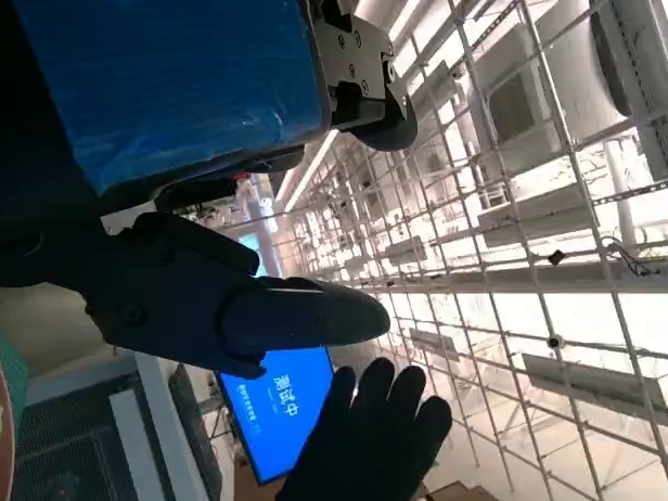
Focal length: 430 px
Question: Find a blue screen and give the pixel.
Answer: <284, 425>

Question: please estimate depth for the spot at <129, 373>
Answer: 105.1 centimetres.

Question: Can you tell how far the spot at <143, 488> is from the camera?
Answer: 96.4 centimetres.

